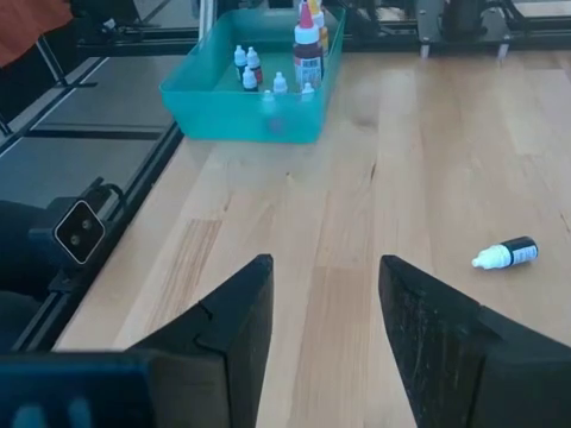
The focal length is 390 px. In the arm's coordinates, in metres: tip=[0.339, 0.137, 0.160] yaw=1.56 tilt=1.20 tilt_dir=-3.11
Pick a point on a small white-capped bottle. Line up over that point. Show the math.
Small white-capped bottle: at (515, 251)
Where the gripper would land: below the image
Gap right in the image ~ 0.144 m
Gap up in the image ~ 0.130 m
Image right, in the arm's axes = (cos(yaw), sin(yaw)) = (cos(1.56), sin(1.56)) = (0.011, 1.000)
Image up, in the arm's axes = (-sin(yaw), cos(yaw)) = (-1.000, 0.011)
Move = gap right * image right + gap up * image up = 0.144 * (0.011, 1.000) + 0.130 * (-1.000, 0.011) = (-0.128, 0.145) m
Target = tip + move = (0.339, 0.137) + (-0.128, 0.145) = (0.211, 0.282) m
Distance to move = sqrt((-0.128)**2 + 0.145**2) = 0.193 m
Lined up before moving (within 0.02 m)? 0.193 >= 0.02, so no
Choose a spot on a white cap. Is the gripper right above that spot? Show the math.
White cap: at (280, 83)
Where the gripper would land: below the image
Gap right in the image ~ -0.039 m
Gap up in the image ~ 0.381 m
Image right, in the arm's axes = (cos(yaw), sin(yaw)) = (cos(1.56), sin(1.56)) = (0.011, 1.000)
Image up, in the arm's axes = (-sin(yaw), cos(yaw)) = (-1.000, 0.011)
Move = gap right * image right + gap up * image up = -0.039 * (0.011, 1.000) + 0.381 * (-1.000, 0.011) = (-0.381, -0.035) m
Target = tip + move = (0.339, 0.137) + (-0.381, -0.035) = (-0.042, 0.102) m
Distance to move = sqrt((-0.381)**2 + (-0.035)**2) = 0.383 m
Lined up (within 0.02 m)? 0.383 >= 0.02, so no
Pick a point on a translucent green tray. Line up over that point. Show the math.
Translucent green tray: at (219, 112)
Where the gripper would land: below the image
Gap right in the image ~ -0.106 m
Gap up in the image ~ 0.325 m
Image right, in the arm's axes = (cos(yaw), sin(yaw)) = (cos(1.56), sin(1.56)) = (0.011, 1.000)
Image up, in the arm's axes = (-sin(yaw), cos(yaw)) = (-1.000, 0.011)
Move = gap right * image right + gap up * image up = -0.106 * (0.011, 1.000) + 0.325 * (-1.000, 0.011) = (-0.326, -0.102) m
Target = tip + move = (0.339, 0.137) + (-0.326, -0.102) = (0.013, 0.035) m
Distance to move = sqrt((-0.326)**2 + (-0.102)**2) = 0.342 m
Lined up before moving (within 0.02 m)? 0.342 >= 0.02, so no
